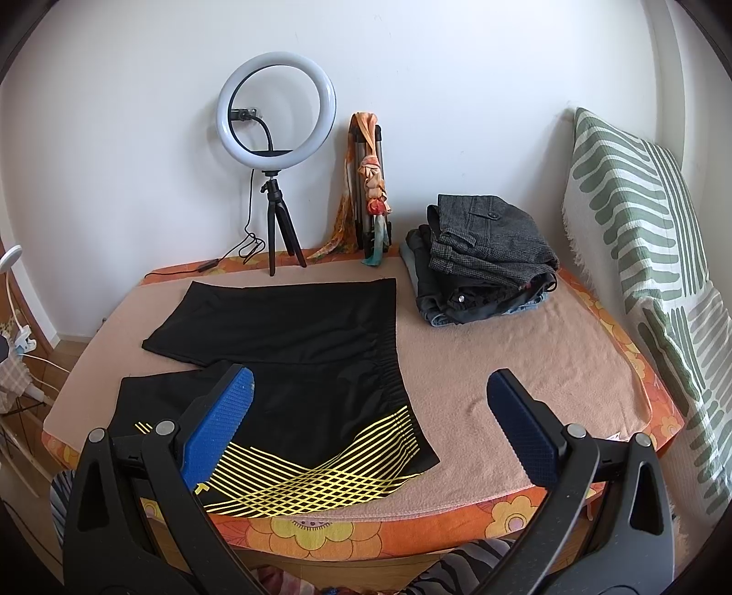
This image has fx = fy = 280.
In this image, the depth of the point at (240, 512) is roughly 204 millimetres.
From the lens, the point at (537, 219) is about 680 millimetres away.
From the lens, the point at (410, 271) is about 556 millimetres away.
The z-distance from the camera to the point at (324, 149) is 569 millimetres.
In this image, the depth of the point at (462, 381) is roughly 354 millimetres.
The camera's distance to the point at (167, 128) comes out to 482 millimetres.
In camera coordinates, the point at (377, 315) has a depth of 457 millimetres.
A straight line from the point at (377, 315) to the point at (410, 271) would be 144 millimetres long.
